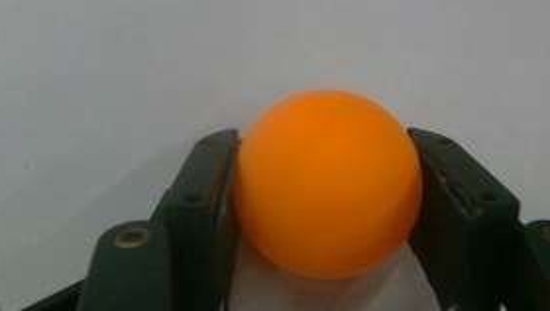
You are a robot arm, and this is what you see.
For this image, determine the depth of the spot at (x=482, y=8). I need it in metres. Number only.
0.151

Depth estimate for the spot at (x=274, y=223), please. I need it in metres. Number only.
0.069

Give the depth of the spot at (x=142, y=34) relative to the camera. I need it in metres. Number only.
0.131

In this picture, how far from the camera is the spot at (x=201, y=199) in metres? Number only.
0.068

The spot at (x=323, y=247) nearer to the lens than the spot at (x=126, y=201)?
Yep

